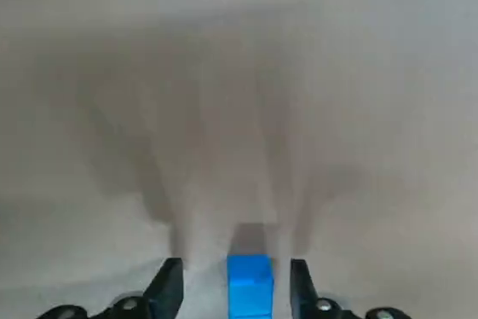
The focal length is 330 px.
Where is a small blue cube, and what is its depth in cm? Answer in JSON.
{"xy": [250, 281], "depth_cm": 14.3}
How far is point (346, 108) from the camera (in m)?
0.139
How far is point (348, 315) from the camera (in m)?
0.108
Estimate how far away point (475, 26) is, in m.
0.132
